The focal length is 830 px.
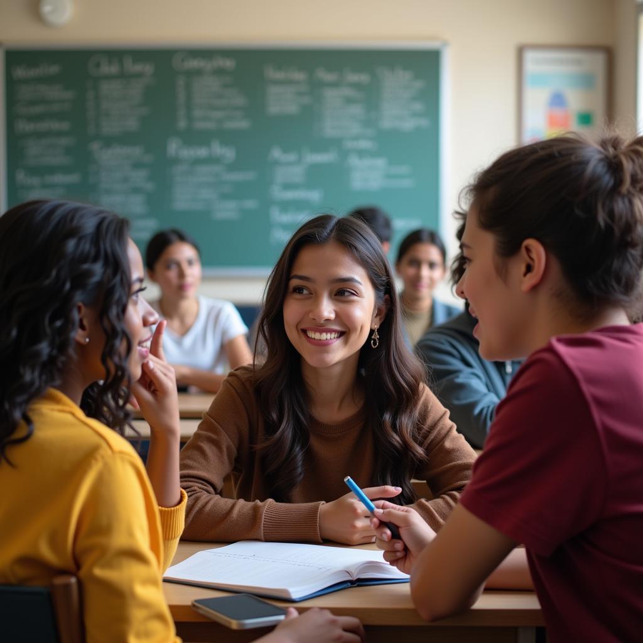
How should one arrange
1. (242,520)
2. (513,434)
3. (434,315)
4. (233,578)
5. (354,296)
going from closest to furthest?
(513,434) → (233,578) → (242,520) → (354,296) → (434,315)

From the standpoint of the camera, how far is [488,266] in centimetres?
118

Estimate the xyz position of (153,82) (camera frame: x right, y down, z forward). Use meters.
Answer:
(-1.00, -1.43, 4.97)

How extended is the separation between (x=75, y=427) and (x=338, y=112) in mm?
4241

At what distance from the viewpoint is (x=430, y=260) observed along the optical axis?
4.15m

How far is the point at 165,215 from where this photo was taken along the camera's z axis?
5047 millimetres

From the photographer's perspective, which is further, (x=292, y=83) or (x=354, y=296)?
(x=292, y=83)

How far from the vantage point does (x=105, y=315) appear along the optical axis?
43.3 inches

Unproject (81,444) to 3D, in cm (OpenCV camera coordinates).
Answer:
(-28, 15, 99)

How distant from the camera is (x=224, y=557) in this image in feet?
4.66

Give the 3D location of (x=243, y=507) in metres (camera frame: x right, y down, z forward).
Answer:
(-0.14, 0.35, 1.56)

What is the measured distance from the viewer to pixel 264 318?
6.25 ft

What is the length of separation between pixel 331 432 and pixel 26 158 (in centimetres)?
387

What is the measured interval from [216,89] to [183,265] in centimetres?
152

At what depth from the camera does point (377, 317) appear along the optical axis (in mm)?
1935

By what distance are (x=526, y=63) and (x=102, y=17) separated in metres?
2.52

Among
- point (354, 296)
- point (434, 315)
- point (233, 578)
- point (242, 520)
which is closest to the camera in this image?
point (233, 578)

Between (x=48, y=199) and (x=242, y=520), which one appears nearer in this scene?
(x=48, y=199)

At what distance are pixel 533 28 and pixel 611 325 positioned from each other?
431 centimetres

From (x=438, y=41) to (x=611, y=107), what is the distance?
1.11 meters

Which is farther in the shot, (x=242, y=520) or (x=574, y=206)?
(x=242, y=520)

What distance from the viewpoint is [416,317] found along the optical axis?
13.6 ft

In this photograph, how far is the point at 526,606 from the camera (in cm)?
120
